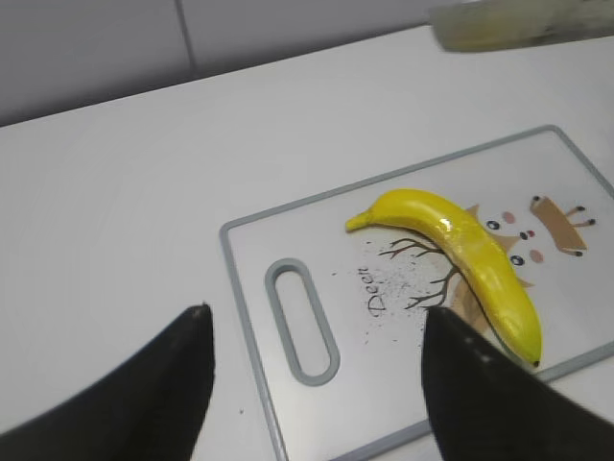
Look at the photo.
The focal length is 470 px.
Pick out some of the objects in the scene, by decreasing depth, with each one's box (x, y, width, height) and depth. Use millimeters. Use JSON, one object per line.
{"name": "white cutting board", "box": [222, 128, 392, 333], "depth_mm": 400}
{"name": "yellow banana", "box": [346, 189, 196, 177], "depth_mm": 378}

